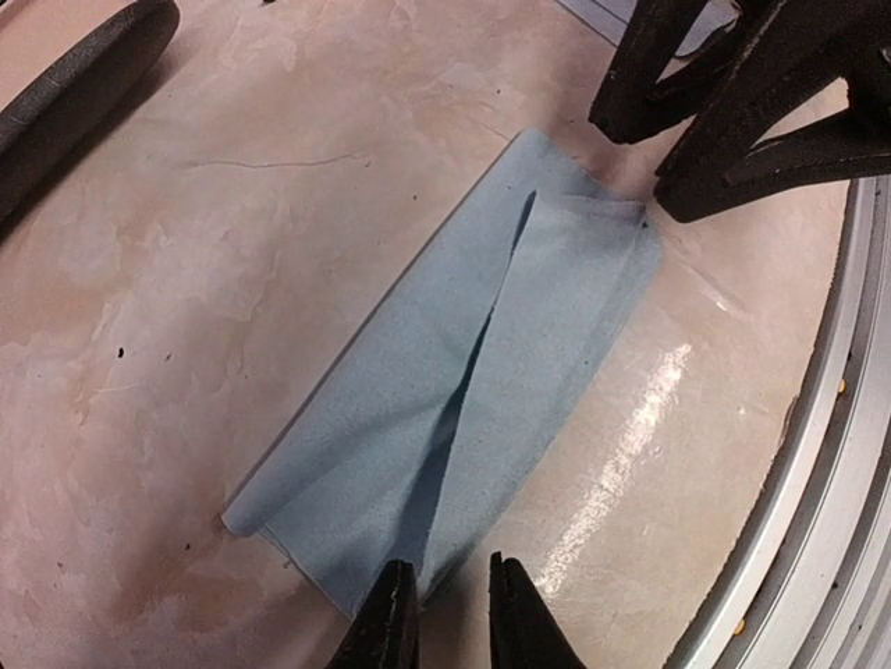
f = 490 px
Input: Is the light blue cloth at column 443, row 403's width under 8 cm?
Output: yes
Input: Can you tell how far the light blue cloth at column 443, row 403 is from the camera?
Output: 12.0 cm
